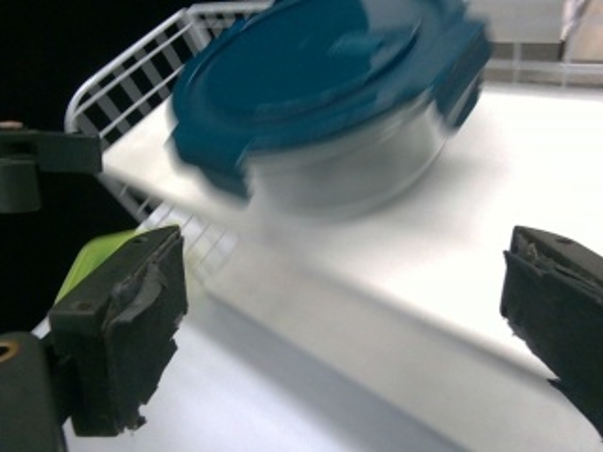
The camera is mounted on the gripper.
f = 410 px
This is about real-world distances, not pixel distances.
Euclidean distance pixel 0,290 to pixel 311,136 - 1.18 m
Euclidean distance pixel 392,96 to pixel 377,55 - 0.03 m
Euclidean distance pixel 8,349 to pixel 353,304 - 0.35 m
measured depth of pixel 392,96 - 0.15 m
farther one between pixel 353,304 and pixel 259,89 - Pixel 353,304
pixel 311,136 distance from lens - 0.15 m
